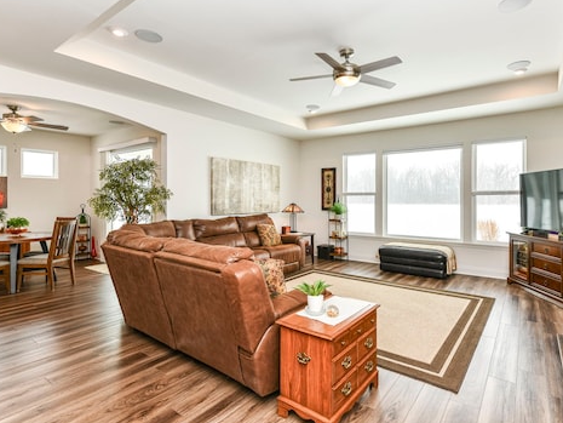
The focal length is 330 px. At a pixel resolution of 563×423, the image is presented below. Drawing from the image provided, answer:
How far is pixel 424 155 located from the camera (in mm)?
5943

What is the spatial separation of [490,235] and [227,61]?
4.92 m

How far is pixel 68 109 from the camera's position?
566cm

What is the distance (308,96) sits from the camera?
5.11 metres

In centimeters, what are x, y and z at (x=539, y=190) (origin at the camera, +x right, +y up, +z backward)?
(359, 29, -420)

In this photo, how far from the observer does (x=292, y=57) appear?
3713mm

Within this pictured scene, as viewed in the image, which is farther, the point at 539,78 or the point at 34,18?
the point at 539,78

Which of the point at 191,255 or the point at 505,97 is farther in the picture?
the point at 505,97

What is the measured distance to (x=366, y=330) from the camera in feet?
7.08

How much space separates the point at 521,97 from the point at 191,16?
4313 mm

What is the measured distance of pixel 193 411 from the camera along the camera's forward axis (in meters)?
2.20

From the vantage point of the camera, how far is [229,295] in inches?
82.3

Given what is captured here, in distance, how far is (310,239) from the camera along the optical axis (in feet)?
24.2

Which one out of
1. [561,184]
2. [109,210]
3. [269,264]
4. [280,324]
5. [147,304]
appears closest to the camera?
[280,324]

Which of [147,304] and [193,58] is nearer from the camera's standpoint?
[147,304]

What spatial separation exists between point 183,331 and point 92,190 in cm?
649

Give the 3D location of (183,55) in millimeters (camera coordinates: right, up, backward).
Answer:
(-1108, 1808, -3796)

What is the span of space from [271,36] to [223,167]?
3.11 meters

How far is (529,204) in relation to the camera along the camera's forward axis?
174 inches

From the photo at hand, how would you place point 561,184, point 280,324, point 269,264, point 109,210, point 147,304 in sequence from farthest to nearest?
point 109,210, point 561,184, point 147,304, point 269,264, point 280,324

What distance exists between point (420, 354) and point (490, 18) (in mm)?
3056

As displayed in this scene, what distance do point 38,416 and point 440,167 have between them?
601cm

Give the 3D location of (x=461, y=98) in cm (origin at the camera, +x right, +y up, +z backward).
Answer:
(275, 172, -463)
